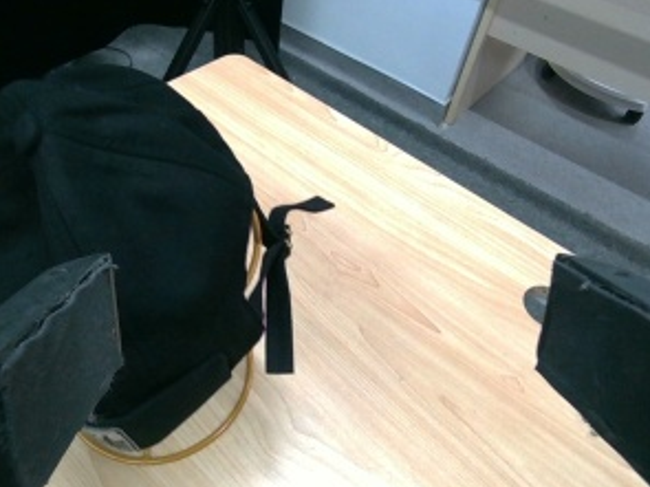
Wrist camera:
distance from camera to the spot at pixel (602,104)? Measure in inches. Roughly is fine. Estimated at 71 in.
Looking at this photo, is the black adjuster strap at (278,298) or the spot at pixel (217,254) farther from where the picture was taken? The black adjuster strap at (278,298) is deeper.
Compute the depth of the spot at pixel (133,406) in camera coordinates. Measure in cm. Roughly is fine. Maybe 21 cm.
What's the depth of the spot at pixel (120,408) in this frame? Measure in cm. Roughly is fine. The spot at pixel (120,408) sits about 20 cm away.
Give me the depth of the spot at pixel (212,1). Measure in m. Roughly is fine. Close to 1.44 m.
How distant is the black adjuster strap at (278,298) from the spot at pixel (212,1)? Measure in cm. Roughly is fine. Straight line: 143 cm.
